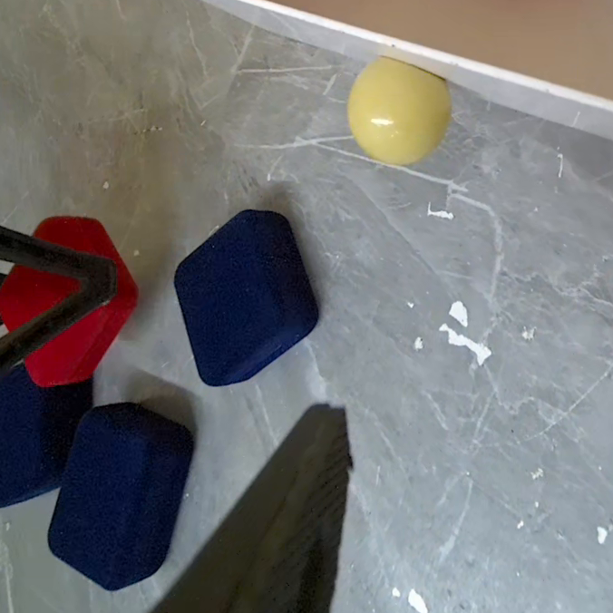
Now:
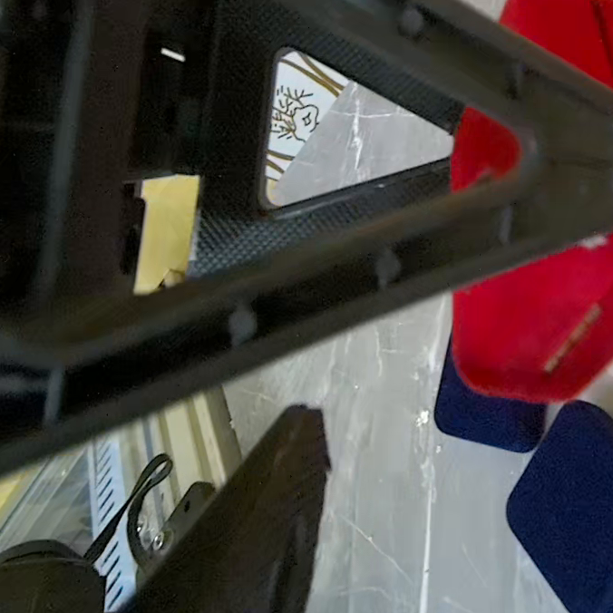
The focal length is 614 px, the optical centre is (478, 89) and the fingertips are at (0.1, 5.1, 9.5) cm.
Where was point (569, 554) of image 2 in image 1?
[97, 543]
